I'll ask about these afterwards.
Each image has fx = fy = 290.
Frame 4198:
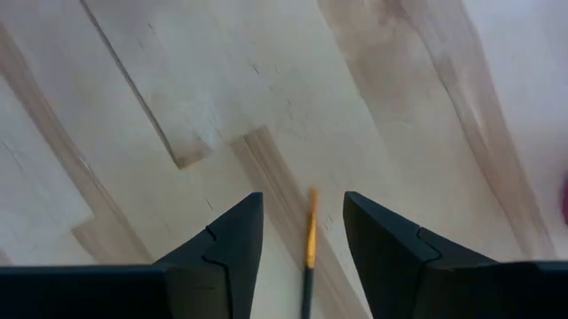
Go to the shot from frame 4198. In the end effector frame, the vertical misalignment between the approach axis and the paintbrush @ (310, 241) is 29 mm down.
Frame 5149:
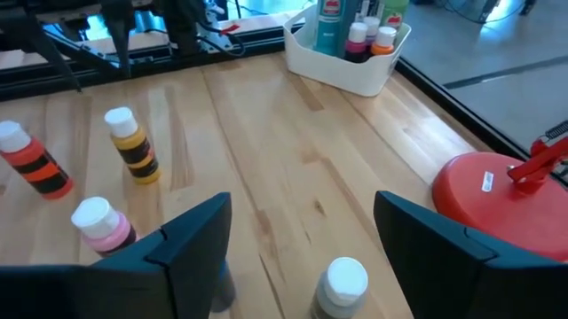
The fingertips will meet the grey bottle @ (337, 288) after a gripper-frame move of 24 mm right, 88 mm down and 46 mm forward.
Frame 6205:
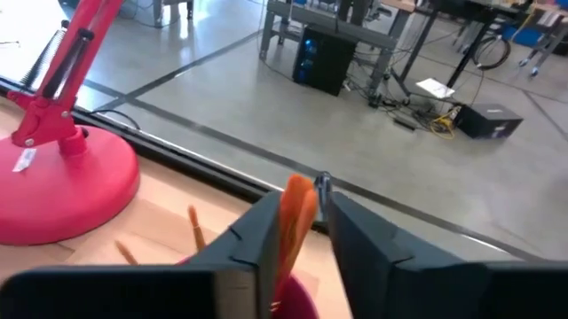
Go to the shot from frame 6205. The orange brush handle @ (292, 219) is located 9 mm from the end effector's fingertips.
